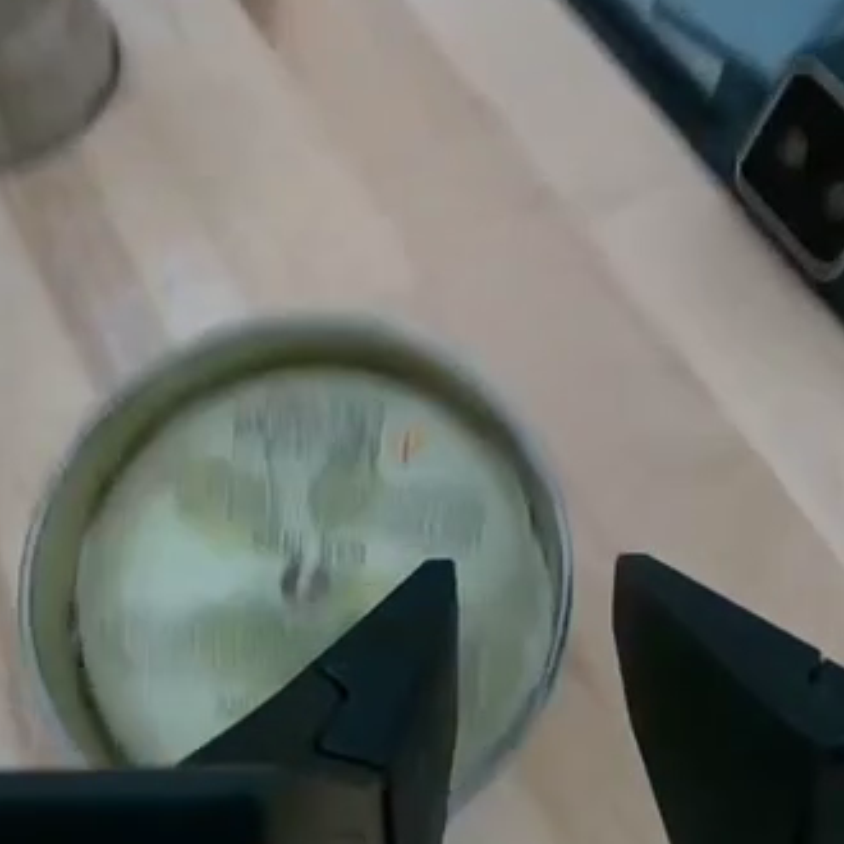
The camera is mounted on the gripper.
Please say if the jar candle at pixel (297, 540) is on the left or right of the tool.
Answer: left
